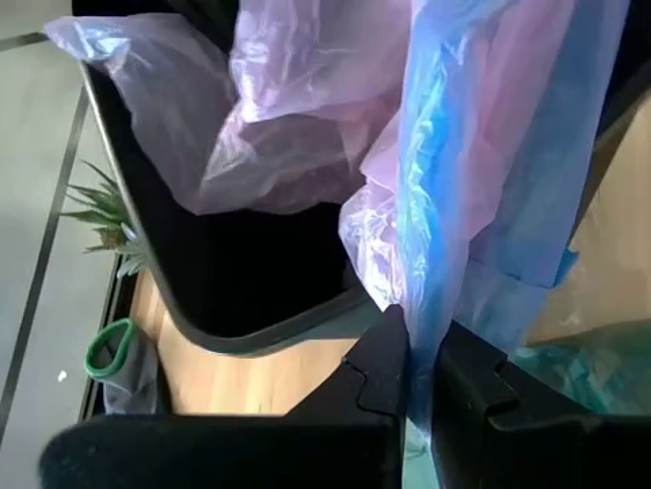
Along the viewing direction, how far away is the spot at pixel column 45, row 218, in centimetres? 209.4 cm
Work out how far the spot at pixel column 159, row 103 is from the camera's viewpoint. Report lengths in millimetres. 171 mm
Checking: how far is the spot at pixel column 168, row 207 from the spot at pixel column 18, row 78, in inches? 114.9 in
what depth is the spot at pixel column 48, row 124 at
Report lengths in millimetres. 2261 mm
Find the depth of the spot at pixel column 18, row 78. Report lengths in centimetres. 247.9 cm
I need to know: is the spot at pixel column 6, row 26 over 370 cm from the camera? no
